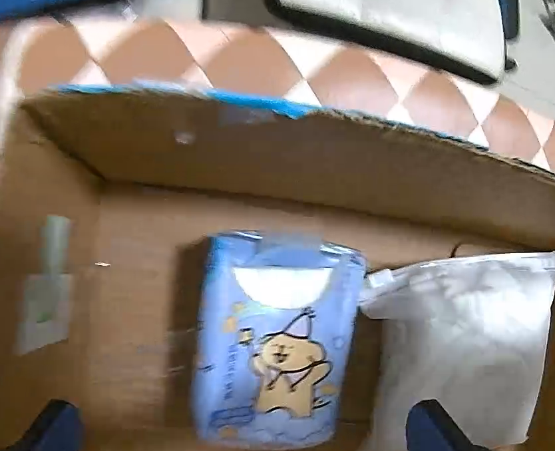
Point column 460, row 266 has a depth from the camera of one hundred eighty-eight millimetres.
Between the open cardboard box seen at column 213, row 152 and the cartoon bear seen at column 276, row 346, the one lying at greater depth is the cartoon bear.
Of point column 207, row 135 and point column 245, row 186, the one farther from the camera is point column 245, row 186.
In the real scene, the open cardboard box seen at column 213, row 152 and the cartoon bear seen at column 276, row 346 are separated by eighty-nine millimetres, point to point.
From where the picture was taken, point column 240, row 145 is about one hundred forty-three millimetres away.
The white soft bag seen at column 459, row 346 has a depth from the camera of one hundred seventy-four millimetres.
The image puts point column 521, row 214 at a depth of one hundred seventy-three millimetres.
